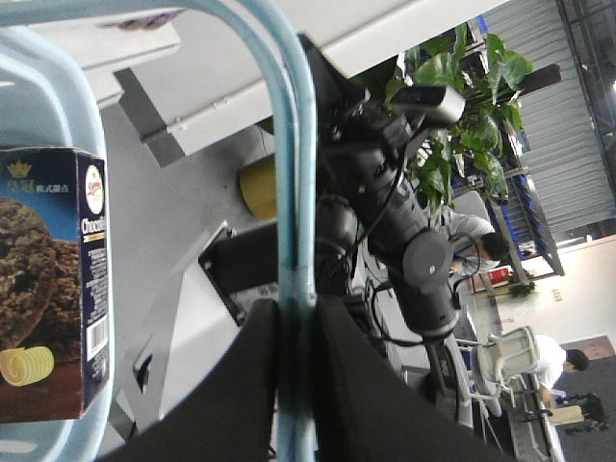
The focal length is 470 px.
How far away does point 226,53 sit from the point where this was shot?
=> Close to 1360 mm.
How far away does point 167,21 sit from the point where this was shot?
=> Close to 1130 mm.
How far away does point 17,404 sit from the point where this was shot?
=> Close to 225 mm.
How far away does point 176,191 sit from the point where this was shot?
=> Close to 1703 mm.
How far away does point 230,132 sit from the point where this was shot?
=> Close to 1538 mm.
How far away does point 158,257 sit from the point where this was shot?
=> Close to 1525 mm.
